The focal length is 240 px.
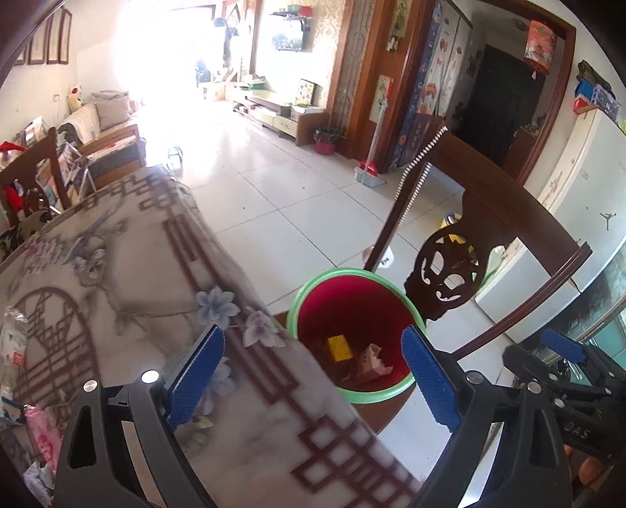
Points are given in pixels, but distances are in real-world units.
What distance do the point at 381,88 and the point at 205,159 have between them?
174.1 cm

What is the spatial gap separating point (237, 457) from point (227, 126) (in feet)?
10.796

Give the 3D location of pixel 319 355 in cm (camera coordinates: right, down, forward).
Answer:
(1.5, 20.1, 49.8)

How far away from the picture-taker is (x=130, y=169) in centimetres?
147.6

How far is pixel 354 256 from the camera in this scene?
139.7cm

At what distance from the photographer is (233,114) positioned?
9.842 feet

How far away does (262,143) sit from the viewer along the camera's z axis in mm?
2294

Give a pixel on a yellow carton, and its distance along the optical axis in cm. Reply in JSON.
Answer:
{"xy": [339, 348], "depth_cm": 46.4}

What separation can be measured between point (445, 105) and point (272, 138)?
2096 millimetres

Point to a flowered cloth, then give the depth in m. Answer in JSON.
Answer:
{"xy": [117, 281], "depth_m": 0.277}

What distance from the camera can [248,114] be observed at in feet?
9.053

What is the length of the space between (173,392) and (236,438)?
0.618ft

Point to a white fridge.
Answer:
[587, 203]

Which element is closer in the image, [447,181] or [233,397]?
[233,397]

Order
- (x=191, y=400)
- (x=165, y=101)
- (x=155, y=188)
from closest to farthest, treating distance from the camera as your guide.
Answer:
(x=191, y=400), (x=155, y=188), (x=165, y=101)

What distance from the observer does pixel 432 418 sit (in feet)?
2.674

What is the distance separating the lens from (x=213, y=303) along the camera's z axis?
0.286m

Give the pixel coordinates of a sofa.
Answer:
(102, 121)

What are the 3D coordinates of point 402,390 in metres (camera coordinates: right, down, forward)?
(0.133, 0.191, 0.307)

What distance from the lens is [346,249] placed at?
56.19 inches

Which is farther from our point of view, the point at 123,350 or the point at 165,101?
the point at 165,101

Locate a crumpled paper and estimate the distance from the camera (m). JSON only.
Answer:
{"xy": [370, 362], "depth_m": 0.430}
